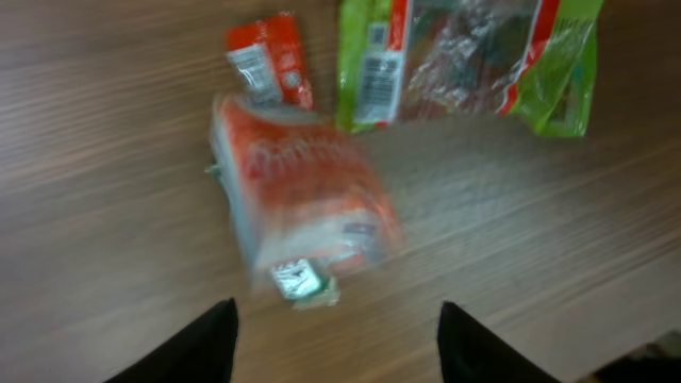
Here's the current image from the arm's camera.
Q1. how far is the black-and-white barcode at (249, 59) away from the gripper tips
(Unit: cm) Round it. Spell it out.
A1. Fourteen centimetres

